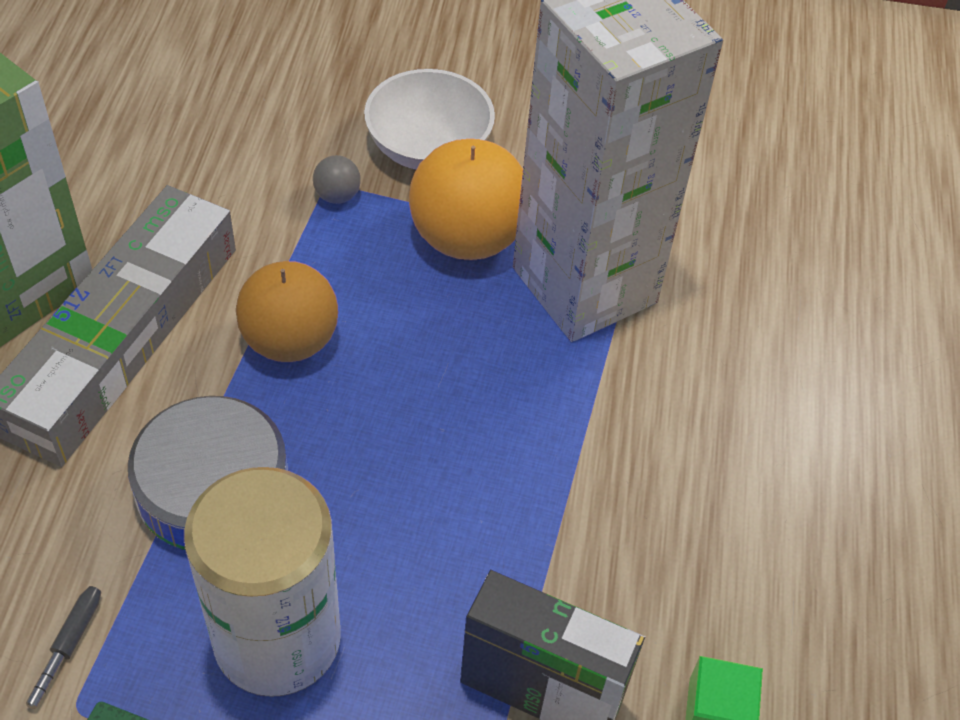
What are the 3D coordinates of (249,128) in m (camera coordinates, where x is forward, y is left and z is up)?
(0.918, 0.159, 0.160)

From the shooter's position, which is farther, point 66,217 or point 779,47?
point 779,47

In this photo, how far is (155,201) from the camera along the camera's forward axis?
82.2 cm

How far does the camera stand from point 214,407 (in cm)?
73.8

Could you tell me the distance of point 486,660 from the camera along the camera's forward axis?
25.61 inches

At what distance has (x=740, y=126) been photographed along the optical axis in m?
0.94

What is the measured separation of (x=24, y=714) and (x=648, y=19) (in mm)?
471

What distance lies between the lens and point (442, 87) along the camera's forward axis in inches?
36.31

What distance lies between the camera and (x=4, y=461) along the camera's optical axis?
0.75 metres

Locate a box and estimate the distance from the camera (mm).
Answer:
[609, 153], 692 mm

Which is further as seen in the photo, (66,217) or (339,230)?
(339,230)

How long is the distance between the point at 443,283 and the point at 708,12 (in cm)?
34.0

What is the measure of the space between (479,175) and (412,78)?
5.75 inches

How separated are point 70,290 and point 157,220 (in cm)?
6.9

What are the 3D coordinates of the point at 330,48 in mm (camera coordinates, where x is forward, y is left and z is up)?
(971, 109, 228)

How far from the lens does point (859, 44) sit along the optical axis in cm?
100.2

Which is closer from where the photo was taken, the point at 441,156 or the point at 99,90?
the point at 441,156

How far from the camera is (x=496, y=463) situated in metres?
0.77
